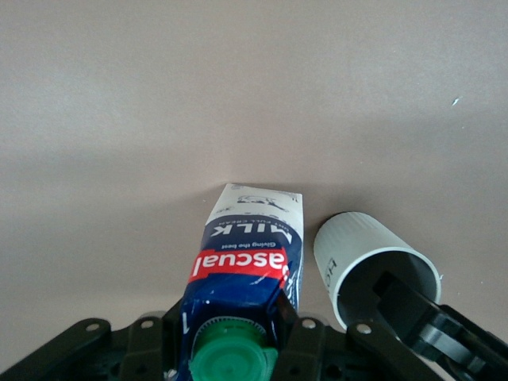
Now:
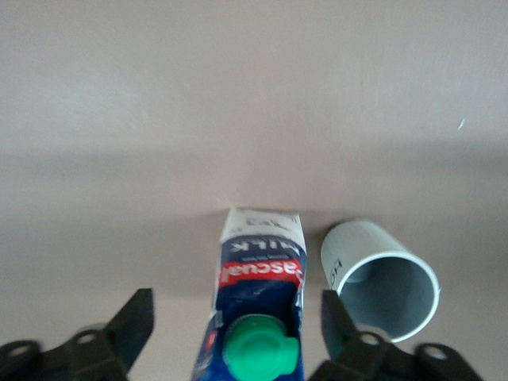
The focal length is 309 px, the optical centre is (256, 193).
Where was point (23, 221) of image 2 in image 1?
out of view
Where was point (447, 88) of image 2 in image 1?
[439, 63]
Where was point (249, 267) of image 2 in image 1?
moved
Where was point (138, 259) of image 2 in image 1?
[124, 269]
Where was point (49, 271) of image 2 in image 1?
[29, 289]
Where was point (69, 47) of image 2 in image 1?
[23, 43]
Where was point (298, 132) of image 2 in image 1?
[284, 121]
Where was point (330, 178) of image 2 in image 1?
[321, 168]
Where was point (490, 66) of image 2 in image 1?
[484, 36]
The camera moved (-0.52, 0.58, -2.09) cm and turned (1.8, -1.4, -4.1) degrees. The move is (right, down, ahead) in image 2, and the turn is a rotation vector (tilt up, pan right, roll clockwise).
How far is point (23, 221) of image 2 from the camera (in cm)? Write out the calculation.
Match in image 1: out of view, so can't triangulate
Estimated depth: about 35.2 cm
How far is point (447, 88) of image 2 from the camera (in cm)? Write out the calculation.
Match in image 1: (439, 63)
Lens distortion: small
Without the rotation = (439, 63) rotated by (-1.8, 1.4, 4.1) degrees = (456, 86)
Disparity in x = 456 - 447 = 9 px, too small to triangulate
Estimated depth: about 29.9 cm
